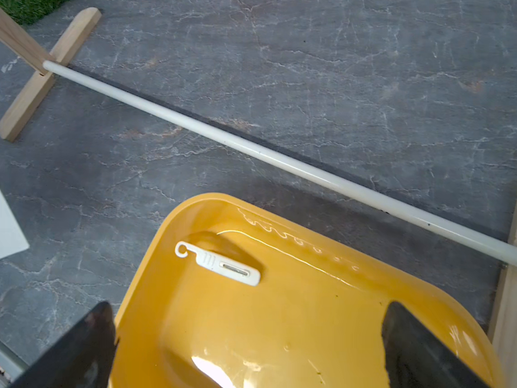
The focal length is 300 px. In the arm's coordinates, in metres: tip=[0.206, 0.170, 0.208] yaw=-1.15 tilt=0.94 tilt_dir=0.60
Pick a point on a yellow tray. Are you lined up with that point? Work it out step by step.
Yellow tray: at (232, 353)
Where the gripper would land if it went straight down: (300, 314)
Error right in the picture ≈ -0.059 m
Error up in the picture ≈ -0.029 m
Picture right, in the arm's axes = (cos(yaw), sin(yaw)) = (cos(-1.15), sin(-1.15)) = (0.408, -0.913)
Picture up, in the arm's axes = (-sin(yaw), cos(yaw)) = (0.913, 0.408)
Move = error right * picture right + error up * picture up = -0.059 * (0.408, -0.913) + (-0.029) * (0.913, 0.408) = (-0.051, 0.042) m
Target = tip + move = (0.206, 0.170) + (-0.051, 0.042) = (0.155, 0.212) m
Distance to move = sqrt((-0.051)^2 + 0.042^2) = 0.066 m
Lined up (within 0.02 m)? 0.066 >= 0.02, so no
